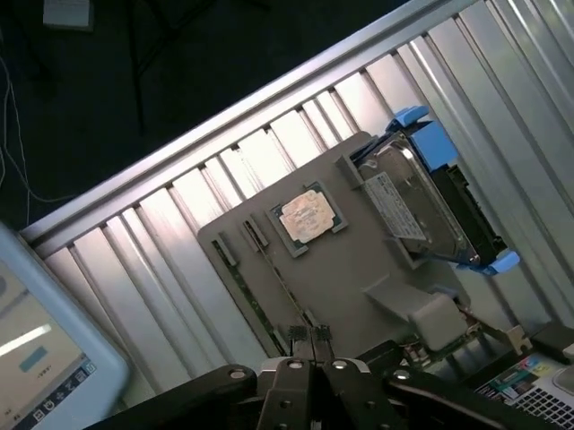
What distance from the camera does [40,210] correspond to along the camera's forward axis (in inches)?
46.24

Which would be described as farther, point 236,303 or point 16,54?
point 16,54

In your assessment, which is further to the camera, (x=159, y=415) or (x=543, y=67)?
(x=543, y=67)

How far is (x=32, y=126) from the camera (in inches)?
46.31

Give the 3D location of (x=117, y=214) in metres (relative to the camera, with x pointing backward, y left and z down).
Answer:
(-0.369, 0.176, -0.005)

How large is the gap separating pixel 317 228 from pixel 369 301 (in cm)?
9.4

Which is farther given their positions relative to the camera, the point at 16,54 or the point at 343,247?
the point at 16,54

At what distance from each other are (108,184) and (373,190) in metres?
0.269

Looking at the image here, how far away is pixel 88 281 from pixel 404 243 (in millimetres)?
321

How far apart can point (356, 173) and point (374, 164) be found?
4.2cm

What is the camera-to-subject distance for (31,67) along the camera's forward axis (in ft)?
3.874

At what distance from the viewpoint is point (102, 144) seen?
45.80 inches

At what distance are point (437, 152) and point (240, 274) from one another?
0.727 feet

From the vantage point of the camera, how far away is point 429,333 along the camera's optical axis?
0.227 metres

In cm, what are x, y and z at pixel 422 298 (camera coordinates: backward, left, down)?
(-24.8, -9.6, 5.6)

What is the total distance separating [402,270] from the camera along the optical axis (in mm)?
363

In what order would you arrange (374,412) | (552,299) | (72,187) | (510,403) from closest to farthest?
(374,412) → (510,403) → (552,299) → (72,187)

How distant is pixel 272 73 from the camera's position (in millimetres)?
1170

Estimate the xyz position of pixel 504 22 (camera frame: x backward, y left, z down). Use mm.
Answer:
(-380, -238, -214)

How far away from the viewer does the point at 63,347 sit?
0.330 meters

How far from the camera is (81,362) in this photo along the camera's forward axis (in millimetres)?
328

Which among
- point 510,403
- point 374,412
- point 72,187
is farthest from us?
point 72,187

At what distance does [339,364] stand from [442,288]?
0.279 metres
